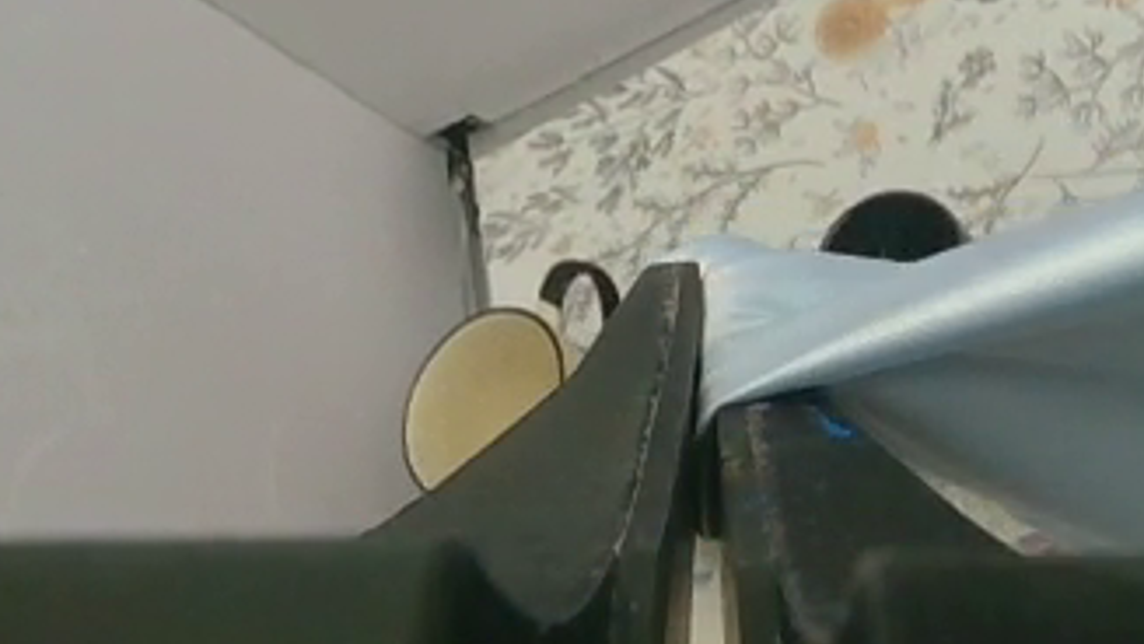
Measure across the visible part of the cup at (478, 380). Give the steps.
Physical size ≈ 12.0 cm
Opposite edges: (402, 444), (607, 274)
Size in the image = sqrt((607 - 402)^2 + (444 - 274)^2) = 266 px
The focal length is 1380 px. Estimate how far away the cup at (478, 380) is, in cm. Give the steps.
Depth = focal length * physical size / size in the image = 1380 * 12.0 / 266 = 62.3 cm
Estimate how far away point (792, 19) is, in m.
0.728
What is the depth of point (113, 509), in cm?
52.3
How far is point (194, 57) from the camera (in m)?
0.674
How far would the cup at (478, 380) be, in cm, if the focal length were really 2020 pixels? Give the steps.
Depth = focal length * physical size / size in the image = 2020 * 12.0 / 266 = 91.1 cm
